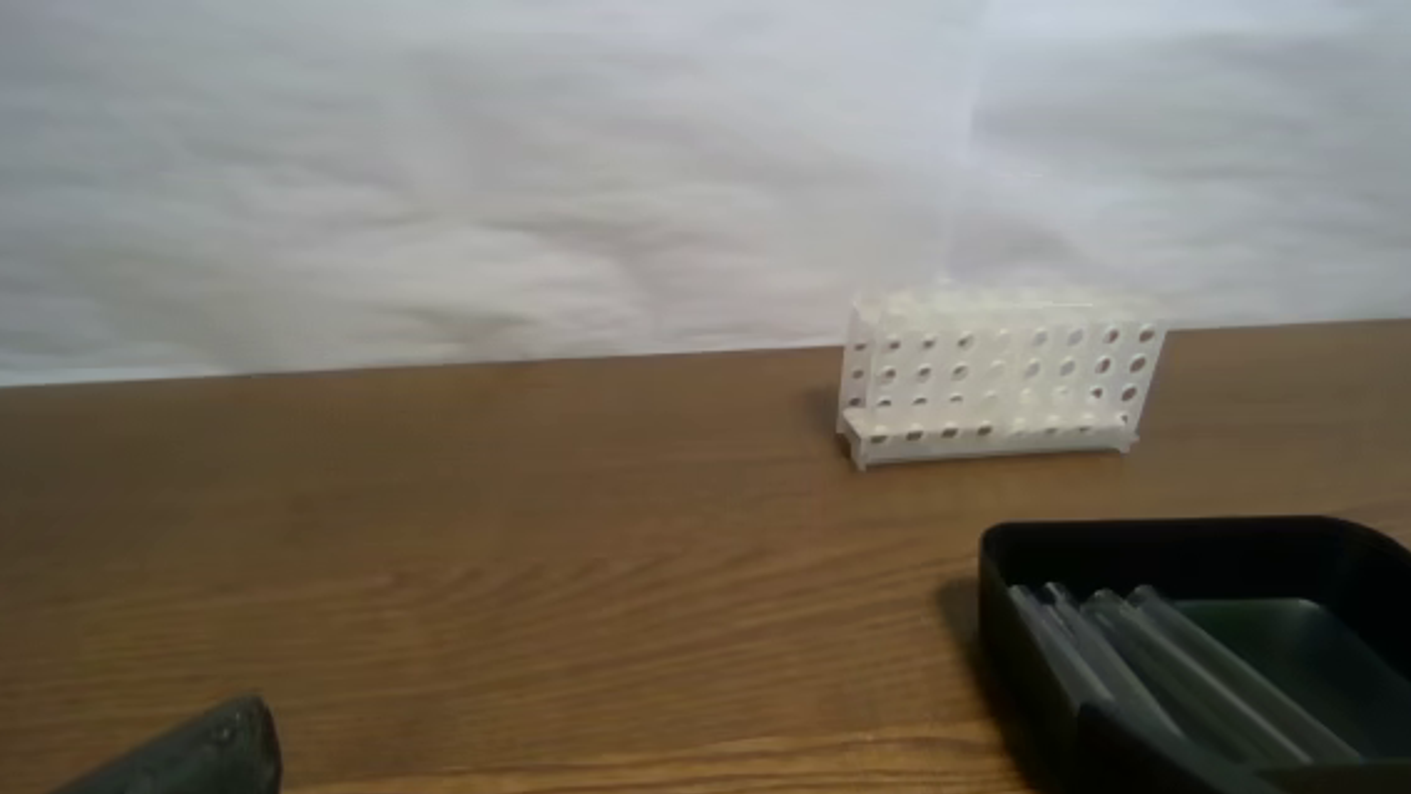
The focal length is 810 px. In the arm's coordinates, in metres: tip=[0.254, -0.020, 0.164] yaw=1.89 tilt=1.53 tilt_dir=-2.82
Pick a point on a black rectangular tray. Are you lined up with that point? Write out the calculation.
Black rectangular tray: at (1260, 558)
Going straight down, the gripper lands: below the image
Error right in the image ≈ 0.255 m
Error up in the image ≈ 0.246 m
Image right, in the arm's axes = (cos(yaw), sin(yaw)) = (cos(1.89), sin(1.89)) = (-0.314, 0.949)
Image up, in the arm's axes = (-sin(yaw), cos(yaw)) = (-0.949, -0.314)
Move = error right × image right + error up × image up = 0.255 × (-0.314, 0.949) + 0.246 × (-0.949, -0.314) = (-0.314, 0.165) m
Target = tip + move = (0.254, -0.020) + (-0.314, 0.165) = (-0.060, 0.145) m
Length of the move = √((-0.314)² + 0.165²) = 0.355 m
Lined up (within 0.02 m)? 0.355 ≥ 0.02, so no
